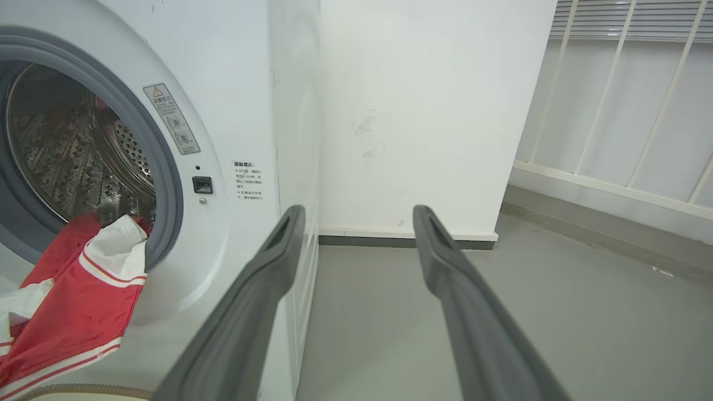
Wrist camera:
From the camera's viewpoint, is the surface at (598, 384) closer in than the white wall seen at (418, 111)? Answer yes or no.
Yes

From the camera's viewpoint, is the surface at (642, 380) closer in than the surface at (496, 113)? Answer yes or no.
Yes

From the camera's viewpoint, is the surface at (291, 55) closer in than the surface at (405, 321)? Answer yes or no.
Yes

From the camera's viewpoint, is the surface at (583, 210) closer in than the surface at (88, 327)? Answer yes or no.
No

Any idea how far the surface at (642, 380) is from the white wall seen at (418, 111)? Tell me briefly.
93 cm or so.

